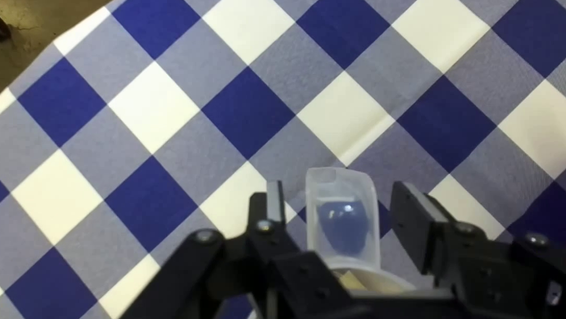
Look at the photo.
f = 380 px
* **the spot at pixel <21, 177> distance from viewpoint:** 9 inches
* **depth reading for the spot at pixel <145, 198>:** 9 inches
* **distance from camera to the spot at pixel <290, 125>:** 9 inches
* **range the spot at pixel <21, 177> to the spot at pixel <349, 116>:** 8 inches
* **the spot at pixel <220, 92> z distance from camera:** 9 inches
